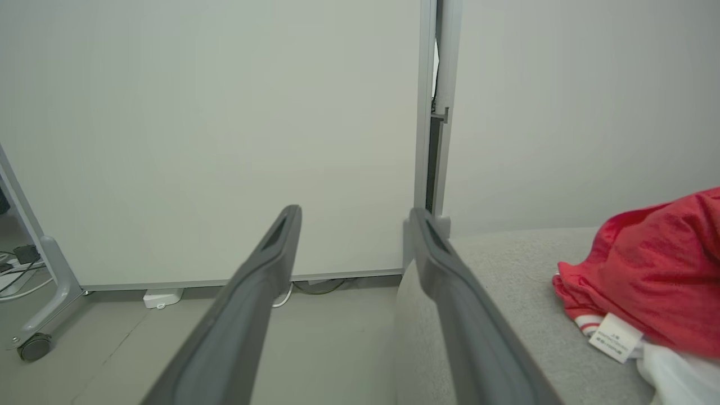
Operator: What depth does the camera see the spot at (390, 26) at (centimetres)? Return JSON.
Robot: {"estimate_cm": 52.6}
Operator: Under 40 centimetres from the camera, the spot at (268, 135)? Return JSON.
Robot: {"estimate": false}
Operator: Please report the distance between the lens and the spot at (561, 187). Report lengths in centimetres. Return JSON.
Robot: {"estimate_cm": 67.9}
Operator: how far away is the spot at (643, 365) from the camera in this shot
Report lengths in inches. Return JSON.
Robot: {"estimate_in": 7.3}
